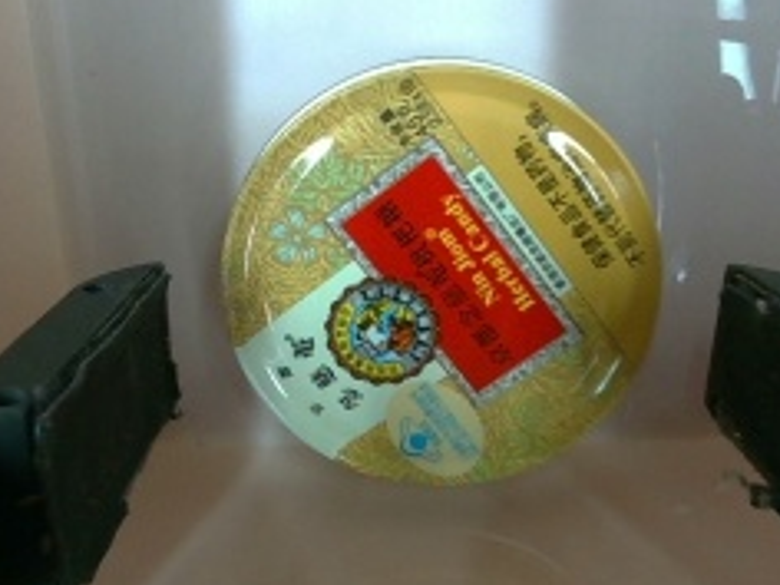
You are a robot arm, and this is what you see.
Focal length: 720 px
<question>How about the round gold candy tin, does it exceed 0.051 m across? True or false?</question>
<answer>True</answer>
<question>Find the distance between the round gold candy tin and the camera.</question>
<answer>About 0.111 m</answer>
